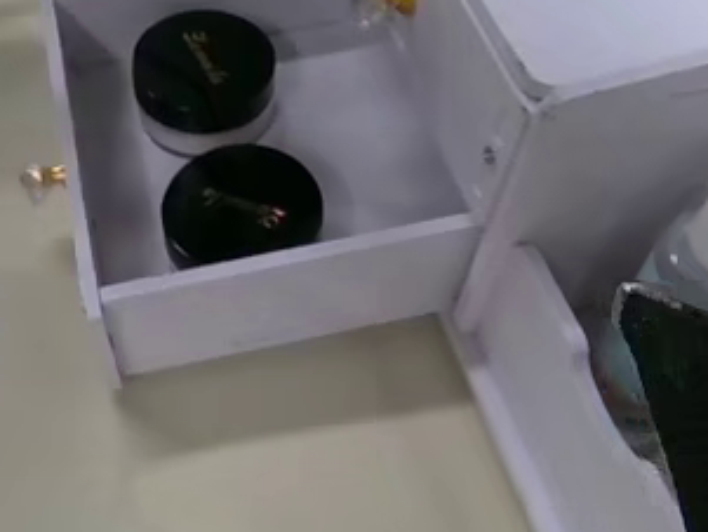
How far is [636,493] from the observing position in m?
0.239

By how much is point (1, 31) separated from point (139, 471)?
21.3cm

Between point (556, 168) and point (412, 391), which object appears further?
point (412, 391)

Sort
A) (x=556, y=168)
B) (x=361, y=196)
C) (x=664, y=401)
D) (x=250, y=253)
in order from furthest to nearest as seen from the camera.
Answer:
(x=361, y=196), (x=250, y=253), (x=556, y=168), (x=664, y=401)

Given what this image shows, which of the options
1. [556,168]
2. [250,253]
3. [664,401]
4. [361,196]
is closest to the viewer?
[664,401]

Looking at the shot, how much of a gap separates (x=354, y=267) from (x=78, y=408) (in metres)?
0.102

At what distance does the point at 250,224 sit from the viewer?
29.9 cm

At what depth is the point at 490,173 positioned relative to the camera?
0.260 metres

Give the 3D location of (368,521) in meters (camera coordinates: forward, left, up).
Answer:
(0.292, -0.004, -0.078)

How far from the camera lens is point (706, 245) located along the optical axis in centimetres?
23.7

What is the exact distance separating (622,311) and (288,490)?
205mm

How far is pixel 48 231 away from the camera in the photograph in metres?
0.335

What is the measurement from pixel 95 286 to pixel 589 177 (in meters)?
0.141

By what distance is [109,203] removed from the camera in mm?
334

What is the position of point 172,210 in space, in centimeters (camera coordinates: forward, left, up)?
(30.1, 6.0, 1.8)

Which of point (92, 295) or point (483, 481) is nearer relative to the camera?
point (92, 295)

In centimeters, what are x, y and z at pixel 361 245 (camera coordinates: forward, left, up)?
(27.7, -0.2, 0.6)

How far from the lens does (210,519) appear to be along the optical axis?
11.24 inches

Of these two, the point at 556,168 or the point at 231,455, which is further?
the point at 231,455

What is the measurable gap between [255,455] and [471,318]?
0.269 ft

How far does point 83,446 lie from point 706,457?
0.774ft

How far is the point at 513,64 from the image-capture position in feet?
0.773

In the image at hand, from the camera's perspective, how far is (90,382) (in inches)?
11.98
